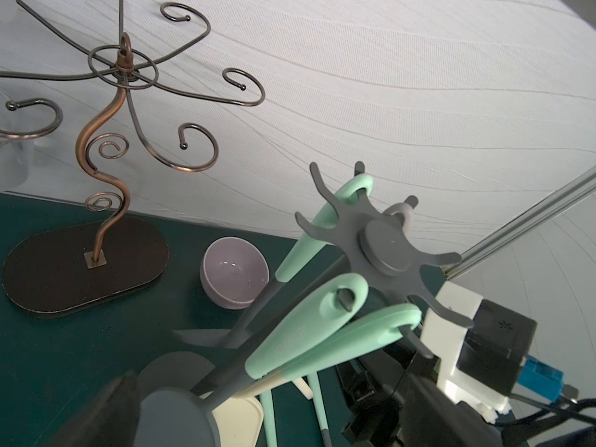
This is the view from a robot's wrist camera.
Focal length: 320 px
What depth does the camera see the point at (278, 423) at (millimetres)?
The point at (278, 423) sits about 481 millimetres away.

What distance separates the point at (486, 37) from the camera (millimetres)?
Close to 445 millimetres.

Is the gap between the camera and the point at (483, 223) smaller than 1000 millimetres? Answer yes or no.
yes

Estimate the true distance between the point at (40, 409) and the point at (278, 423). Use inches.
Somewhere around 12.0 inches.

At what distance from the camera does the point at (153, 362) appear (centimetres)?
It's roughly 43.8 centimetres from the lens.

